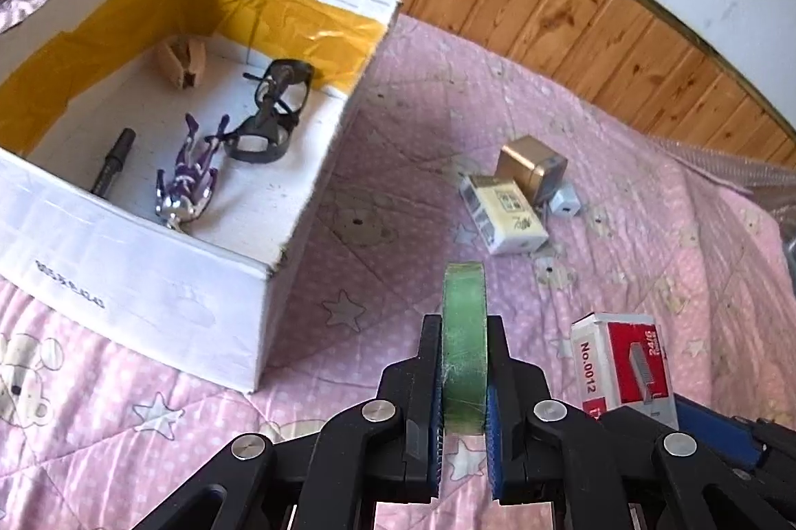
<question>In normalised coordinates running from -1 at the right edge to +1 at the left edge, is the box at x=618, y=350's horizontal coordinate negative or positive?</question>
<answer>negative</answer>
<question>Would tapping the box at x=618, y=350 from the right move it closer to the middle of the image?</question>
<answer>yes</answer>
